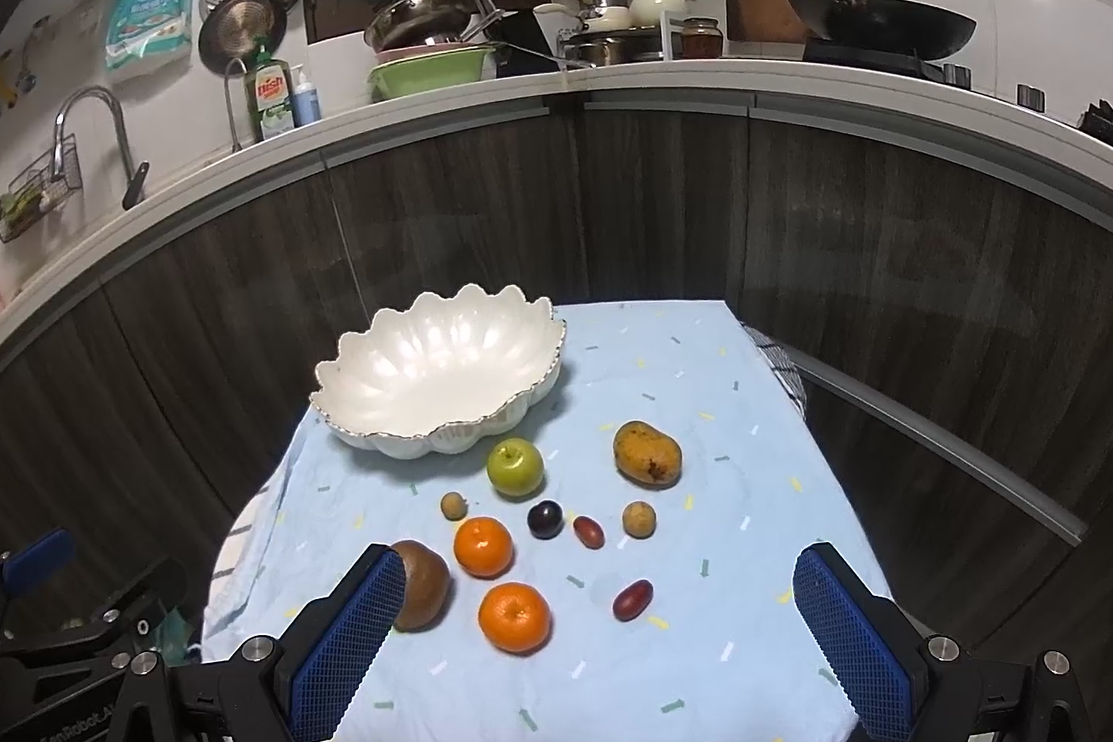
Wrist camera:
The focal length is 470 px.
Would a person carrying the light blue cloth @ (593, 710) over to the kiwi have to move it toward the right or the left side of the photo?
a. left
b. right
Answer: a
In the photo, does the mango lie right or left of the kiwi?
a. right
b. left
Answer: a
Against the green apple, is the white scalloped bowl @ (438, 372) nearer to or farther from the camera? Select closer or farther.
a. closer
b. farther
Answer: b
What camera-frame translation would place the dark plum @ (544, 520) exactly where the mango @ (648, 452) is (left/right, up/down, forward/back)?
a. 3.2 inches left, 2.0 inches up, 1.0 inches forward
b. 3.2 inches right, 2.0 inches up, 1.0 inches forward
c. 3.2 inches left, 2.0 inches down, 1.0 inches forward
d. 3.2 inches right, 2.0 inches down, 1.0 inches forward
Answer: b
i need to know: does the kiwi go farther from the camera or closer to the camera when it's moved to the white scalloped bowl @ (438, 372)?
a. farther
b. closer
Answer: a
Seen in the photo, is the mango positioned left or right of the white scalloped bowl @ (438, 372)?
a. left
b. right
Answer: b
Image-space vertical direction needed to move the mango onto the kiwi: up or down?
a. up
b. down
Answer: b
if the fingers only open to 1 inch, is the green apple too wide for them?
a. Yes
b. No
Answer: a
